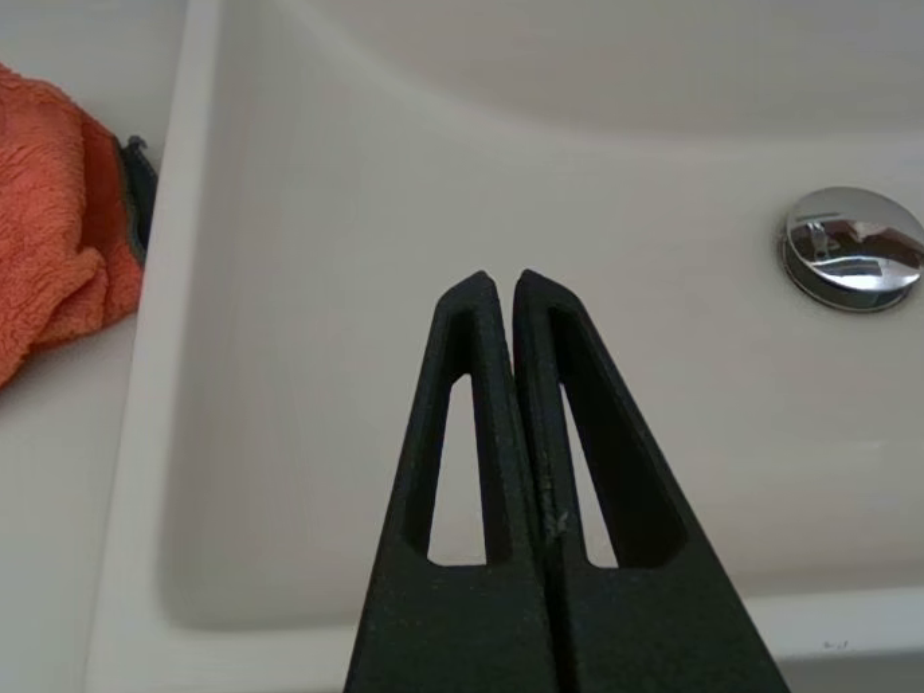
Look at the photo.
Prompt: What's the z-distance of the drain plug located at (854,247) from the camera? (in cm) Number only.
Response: 41.9

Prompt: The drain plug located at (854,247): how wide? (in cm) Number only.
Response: 6.6

